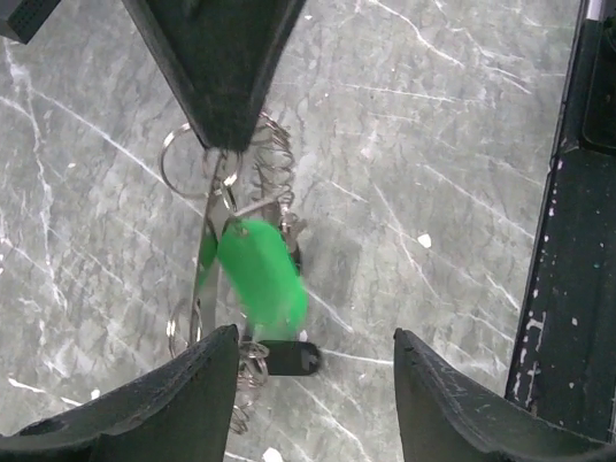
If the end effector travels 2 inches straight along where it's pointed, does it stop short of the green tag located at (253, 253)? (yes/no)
No.
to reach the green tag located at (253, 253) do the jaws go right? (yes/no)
No.
